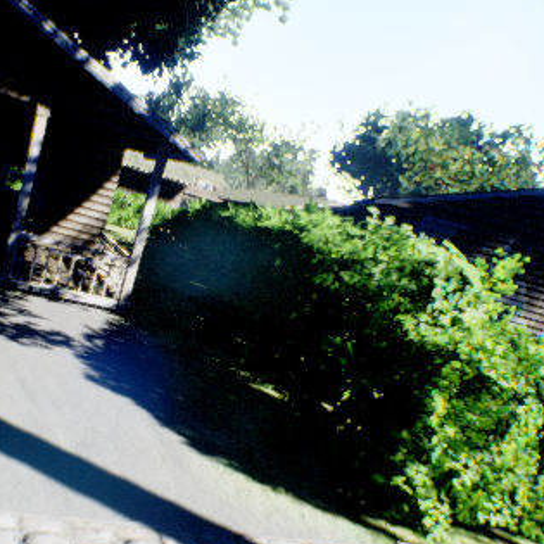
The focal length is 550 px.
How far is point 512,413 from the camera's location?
6073 mm

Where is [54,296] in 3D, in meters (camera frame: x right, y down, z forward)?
(-4.56, 0.49, 10.92)

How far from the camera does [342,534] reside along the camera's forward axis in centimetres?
541

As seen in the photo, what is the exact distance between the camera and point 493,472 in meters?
6.16

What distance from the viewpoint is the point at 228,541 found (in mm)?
4526

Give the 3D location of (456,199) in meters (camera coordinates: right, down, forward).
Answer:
(5.62, -2.22, 19.36)

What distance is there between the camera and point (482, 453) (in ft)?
20.6

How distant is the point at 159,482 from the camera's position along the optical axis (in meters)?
5.07

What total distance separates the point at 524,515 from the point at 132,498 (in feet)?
13.8

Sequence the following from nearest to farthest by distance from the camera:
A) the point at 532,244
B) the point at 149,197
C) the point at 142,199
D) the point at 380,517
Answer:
the point at 380,517, the point at 149,197, the point at 532,244, the point at 142,199

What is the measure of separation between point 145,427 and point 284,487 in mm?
1689

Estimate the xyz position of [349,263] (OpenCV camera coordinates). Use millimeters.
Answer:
(830, -79, 6699)

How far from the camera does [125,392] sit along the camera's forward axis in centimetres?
705

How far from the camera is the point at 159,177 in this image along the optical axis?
11378mm

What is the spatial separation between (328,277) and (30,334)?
478 cm

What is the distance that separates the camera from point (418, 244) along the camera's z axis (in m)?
6.64

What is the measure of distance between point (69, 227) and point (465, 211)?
42.0ft

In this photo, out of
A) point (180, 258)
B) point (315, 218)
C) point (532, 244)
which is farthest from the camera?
point (180, 258)

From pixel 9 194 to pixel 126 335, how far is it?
16962 millimetres

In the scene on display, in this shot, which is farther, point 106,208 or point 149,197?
point 106,208

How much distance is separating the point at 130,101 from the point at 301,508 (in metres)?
7.92

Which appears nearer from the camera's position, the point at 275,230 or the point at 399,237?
the point at 399,237

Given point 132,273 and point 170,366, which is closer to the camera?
point 170,366
